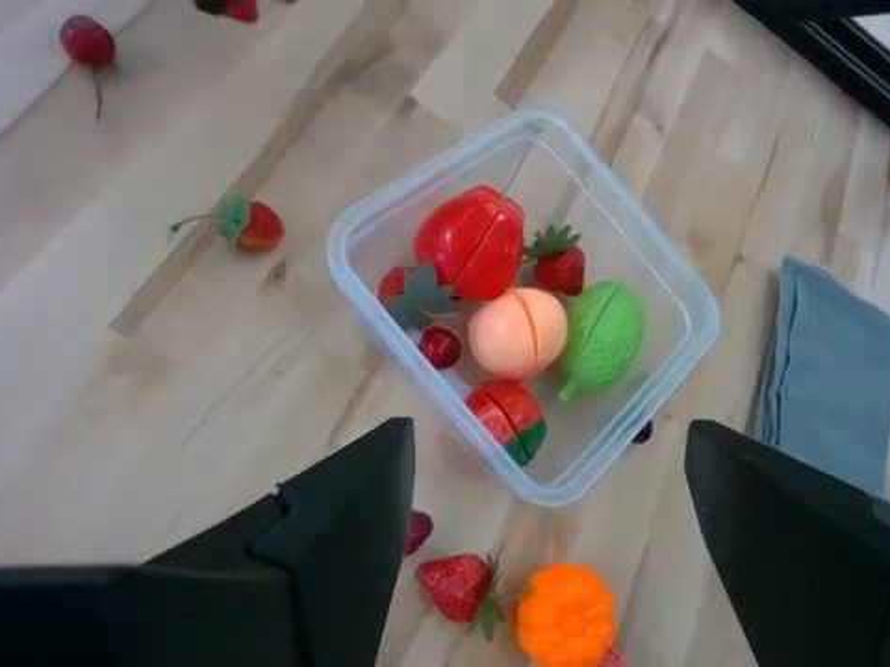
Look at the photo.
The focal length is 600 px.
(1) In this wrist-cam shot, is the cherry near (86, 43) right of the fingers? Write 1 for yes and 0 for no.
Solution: 0
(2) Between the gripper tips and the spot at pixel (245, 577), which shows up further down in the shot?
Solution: the spot at pixel (245, 577)
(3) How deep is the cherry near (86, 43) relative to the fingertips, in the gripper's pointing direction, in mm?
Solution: 240
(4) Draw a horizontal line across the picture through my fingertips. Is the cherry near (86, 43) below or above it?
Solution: above
